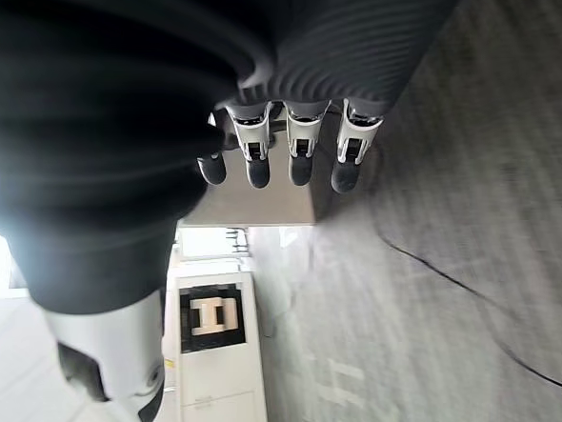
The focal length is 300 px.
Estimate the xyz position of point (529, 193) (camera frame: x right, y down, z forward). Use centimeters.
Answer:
(52.9, -3.6, 65.6)

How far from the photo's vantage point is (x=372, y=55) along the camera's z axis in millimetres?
77

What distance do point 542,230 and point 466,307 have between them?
0.854 ft

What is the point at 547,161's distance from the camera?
2.055ft

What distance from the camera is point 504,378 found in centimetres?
68.4

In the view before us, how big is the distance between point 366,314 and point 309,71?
1184 mm

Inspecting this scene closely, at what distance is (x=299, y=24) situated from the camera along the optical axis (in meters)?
0.06

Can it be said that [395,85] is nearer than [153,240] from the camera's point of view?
No

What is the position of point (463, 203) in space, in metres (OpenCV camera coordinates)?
(0.471, -0.019, 0.792)

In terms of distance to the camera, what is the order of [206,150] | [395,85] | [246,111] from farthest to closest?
[246,111] > [395,85] > [206,150]

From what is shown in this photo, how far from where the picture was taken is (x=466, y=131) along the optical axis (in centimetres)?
78.8

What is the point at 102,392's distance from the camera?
0.06 meters

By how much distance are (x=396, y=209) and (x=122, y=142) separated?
1.04m

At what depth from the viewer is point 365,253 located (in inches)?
45.12

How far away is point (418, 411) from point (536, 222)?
0.65 meters

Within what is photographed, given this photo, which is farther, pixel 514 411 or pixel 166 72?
pixel 514 411

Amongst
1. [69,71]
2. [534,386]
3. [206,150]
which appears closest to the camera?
[69,71]

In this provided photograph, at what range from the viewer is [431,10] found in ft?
0.22

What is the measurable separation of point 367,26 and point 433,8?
14mm

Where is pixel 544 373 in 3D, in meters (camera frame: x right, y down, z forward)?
(0.538, 0.333, 0.610)

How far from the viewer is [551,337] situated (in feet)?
1.99

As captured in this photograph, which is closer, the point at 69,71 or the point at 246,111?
the point at 69,71

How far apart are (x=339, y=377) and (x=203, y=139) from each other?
1.48 m
